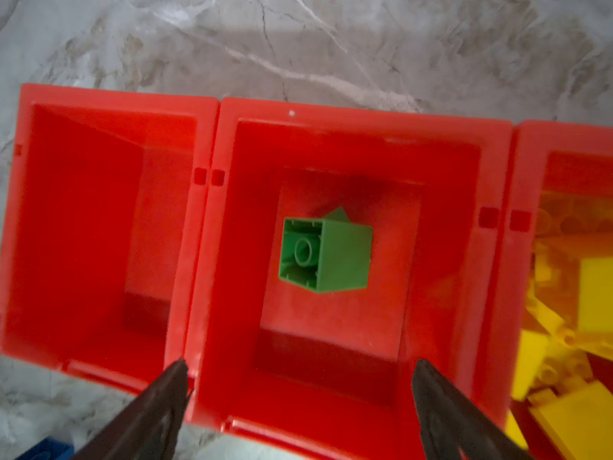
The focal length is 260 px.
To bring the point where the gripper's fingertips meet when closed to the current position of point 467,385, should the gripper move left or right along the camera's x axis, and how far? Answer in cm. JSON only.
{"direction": "right", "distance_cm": 6.4}

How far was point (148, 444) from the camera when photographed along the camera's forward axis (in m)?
0.072

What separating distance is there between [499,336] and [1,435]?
1.376ft

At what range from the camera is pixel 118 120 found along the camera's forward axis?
0.143 metres

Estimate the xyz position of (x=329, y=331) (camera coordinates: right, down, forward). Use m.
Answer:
(0.016, 0.066, 0.182)

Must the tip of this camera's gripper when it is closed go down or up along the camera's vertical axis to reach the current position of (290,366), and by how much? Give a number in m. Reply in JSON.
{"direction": "down", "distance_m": 0.042}

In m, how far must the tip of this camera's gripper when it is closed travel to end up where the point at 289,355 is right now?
0.097

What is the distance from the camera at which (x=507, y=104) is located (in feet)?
0.545

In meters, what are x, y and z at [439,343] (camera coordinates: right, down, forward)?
(0.057, 0.045, 0.112)

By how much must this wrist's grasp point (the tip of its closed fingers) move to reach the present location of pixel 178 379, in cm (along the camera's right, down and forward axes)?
(-4.0, -0.3, -0.9)

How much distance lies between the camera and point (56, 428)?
0.230 m

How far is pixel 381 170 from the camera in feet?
0.520

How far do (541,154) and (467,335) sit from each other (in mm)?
67

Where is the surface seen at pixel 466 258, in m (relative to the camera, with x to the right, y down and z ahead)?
(0.060, 0.010, 0.099)

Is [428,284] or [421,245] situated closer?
[428,284]

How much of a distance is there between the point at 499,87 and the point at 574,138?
0.097m

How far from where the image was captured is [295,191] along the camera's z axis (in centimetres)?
18.6

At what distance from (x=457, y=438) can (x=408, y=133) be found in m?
0.094

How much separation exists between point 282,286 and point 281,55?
16.1 cm

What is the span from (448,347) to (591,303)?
0.068 m

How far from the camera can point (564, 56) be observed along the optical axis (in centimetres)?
16.1

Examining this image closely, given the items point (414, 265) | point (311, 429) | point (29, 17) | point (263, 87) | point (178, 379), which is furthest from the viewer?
point (29, 17)

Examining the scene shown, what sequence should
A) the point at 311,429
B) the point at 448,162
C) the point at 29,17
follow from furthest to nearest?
1. the point at 29,17
2. the point at 311,429
3. the point at 448,162

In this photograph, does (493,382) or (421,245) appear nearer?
(493,382)

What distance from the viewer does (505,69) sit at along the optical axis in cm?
16.6

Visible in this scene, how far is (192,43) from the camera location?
0.673 ft
